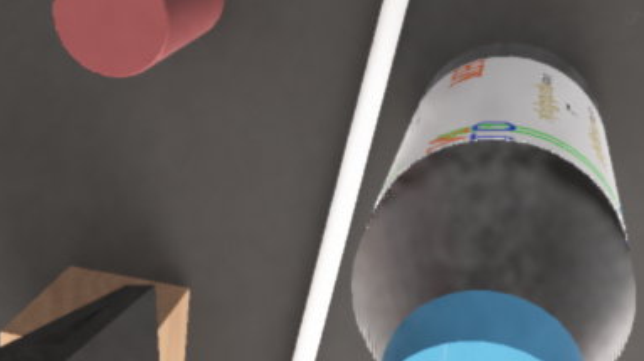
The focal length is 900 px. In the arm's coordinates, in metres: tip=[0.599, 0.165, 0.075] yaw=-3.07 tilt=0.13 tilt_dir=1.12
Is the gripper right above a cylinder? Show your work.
Cylinder: at (137, 5)
Going straight down, the gripper lands at: (483, 254)
Error right in the picture ≈ -0.078 m
Error up in the picture ≈ 0.038 m
Picture right, in the arm's axes = (cos(yaw), sin(yaw)) = (cos(-3.07), sin(-3.07)) = (-0.997, -0.072)
Picture up, in the arm's axes = (-sin(yaw), cos(yaw)) = (0.072, -0.997)
Move = error right × picture right + error up × picture up = -0.078 × (-0.997, -0.072) + 0.038 × (0.072, -0.997) = (0.081, -0.032) m
New position = tip + move = (0.599, 0.165) + (0.081, -0.032) = (0.680, 0.133) m
Length of the move = √(0.081² + (-0.032)²) = 0.087 m
Lined up (within 0.02 m)? 0.087 ≥ 0.02, so no
